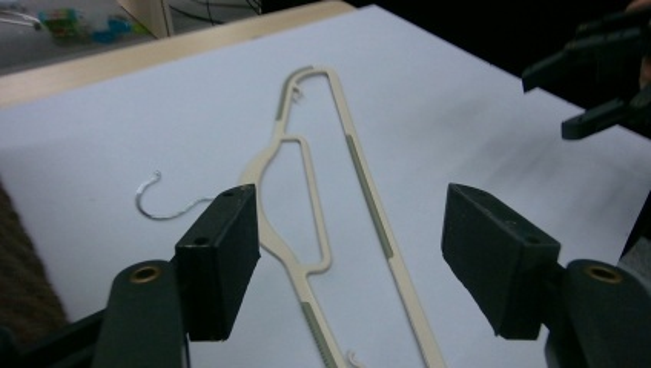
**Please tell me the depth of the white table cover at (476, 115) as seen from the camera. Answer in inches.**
~17.1 in

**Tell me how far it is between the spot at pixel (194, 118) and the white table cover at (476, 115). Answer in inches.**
~13.7 in

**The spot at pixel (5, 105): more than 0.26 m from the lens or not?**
Yes

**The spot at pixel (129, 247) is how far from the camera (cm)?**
~24.8 cm

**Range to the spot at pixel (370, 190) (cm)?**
~31.9 cm

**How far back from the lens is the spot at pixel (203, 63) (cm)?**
~42.7 cm

